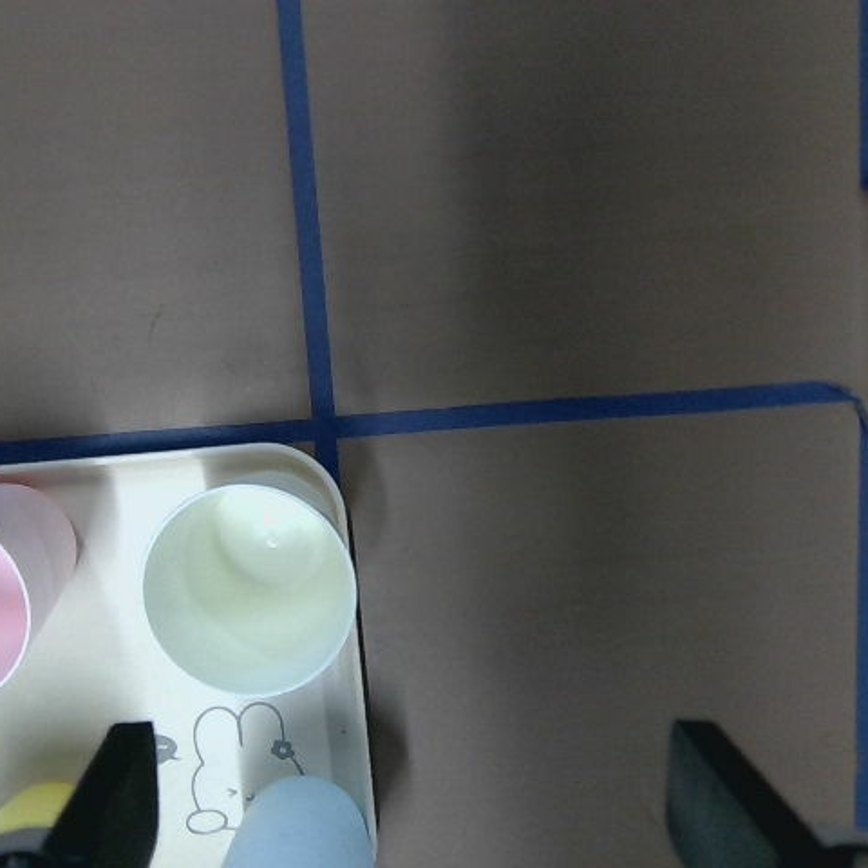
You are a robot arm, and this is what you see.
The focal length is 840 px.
The fingertips would draw level with the pale green cup after a forward move of twenty-one centimetres.
Horizontally, the pale green cup is offset from the gripper to the left.
